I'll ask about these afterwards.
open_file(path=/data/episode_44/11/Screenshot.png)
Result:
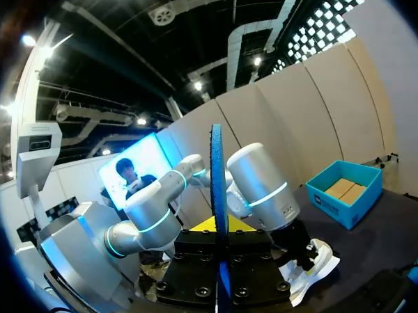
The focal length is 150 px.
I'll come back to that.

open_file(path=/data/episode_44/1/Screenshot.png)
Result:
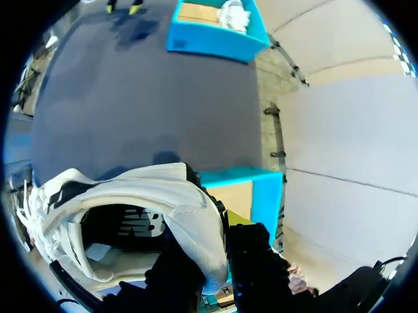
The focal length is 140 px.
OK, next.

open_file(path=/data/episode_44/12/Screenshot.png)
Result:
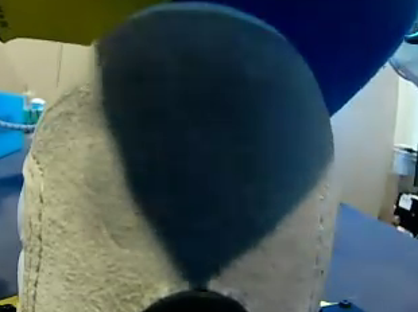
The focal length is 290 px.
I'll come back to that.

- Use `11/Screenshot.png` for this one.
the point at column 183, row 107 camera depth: 19.7 feet
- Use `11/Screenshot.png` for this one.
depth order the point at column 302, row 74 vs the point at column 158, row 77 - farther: the point at column 158, row 77
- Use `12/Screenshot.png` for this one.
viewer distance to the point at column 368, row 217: 1.3 feet
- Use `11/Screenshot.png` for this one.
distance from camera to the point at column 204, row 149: 6.6 feet
